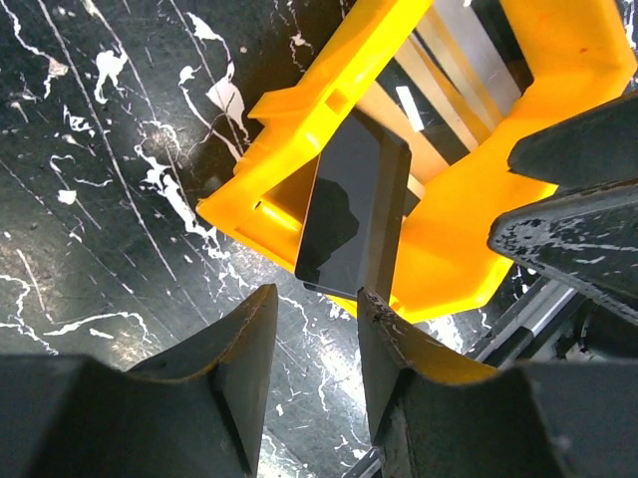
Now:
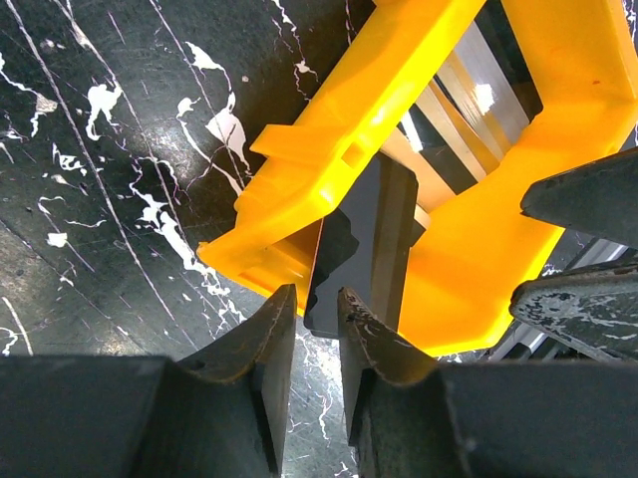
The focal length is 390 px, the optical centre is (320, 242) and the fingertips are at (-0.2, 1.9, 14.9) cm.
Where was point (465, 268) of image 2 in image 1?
[457, 233]
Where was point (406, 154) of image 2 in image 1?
[399, 124]
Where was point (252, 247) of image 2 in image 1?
[245, 198]
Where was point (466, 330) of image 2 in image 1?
[458, 291]
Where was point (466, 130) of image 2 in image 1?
[456, 99]
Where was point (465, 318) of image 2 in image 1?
[457, 280]
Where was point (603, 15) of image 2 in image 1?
out of view
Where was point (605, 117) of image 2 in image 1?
[593, 85]
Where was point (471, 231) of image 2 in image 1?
[463, 199]
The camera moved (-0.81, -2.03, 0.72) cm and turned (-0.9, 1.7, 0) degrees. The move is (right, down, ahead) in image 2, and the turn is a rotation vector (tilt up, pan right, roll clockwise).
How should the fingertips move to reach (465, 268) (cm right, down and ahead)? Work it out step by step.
Match in image 1: (457, 233)
Lens distortion: small
Without the rotation = (457, 233) rotated by (0.9, -1.7, 0) degrees = (444, 227)
Disparity in y = 227 - 268 = -41 px
Pixels from centre = 227 - 242 = -15 px
Depth = (focal length * move down - pixels from centre * move ahead) / disparity = (390 * (-2.03) - (-15) * 0.72) / (-41) = (-791.7 - (-10.8)) / (-41) = -780.9 / (-41) = 19.0 cm
Right of the camera = (x - centre x) * depth / focal length = (465 - 320) * 19.0 / 390 = 7.1 cm
Down from the camera = (y - centre y) * depth / focal length = (268 - 242) * 19.0 / 390 = 1.3 cm
Offset = (right, down, depth) - fingertips = (7.1, 1.3, 19.0) - (-0.2, 1.9, 14.9) = (7.3, -0.6, 4.1) cm
Between the fingers? no
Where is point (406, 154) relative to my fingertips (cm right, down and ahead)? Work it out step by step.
Match in image 1: (399, 124)
Lens distortion: small
Without the rotation = (399, 124) rotated by (0.9, -1.7, 0) degrees = (387, 118)
Disparity in y = 118 - 154 = -36 px
Pixels from centre = 118 - 242 = -124 px
Depth = (focal length * move down - pixels from centre * move ahead) / disparity = (390 * (-2.03) - (-124) * 0.72) / (-36) = (-791.7 - (-89.28)) / (-36) = -702.42 / (-36) = 19.5 cm
Right of the camera = (x - centre x) * depth / focal length = (406 - 320) * 19.5 / 390 = 4.3 cm
Down from the camera = (y - centre y) * depth / focal length = (154 - 242) * 19.5 / 390 = -4.4 cm
Offset = (right, down, depth) - fingertips = (4.3, -4.4, 19.5) - (-0.2, 1.9, 14.9) = (4.5, -6.3, 4.6) cm
Between the fingers? no
